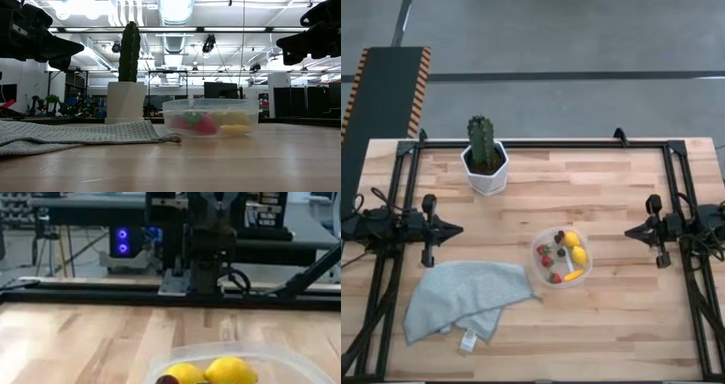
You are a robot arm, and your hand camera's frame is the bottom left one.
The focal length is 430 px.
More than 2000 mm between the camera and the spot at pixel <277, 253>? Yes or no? No.
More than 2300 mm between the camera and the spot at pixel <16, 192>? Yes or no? Yes.
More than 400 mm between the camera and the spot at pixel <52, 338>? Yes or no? Yes.
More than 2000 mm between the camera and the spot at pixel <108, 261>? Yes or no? Yes.
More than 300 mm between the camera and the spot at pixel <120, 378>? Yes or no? Yes.
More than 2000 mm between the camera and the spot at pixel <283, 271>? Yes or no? No.
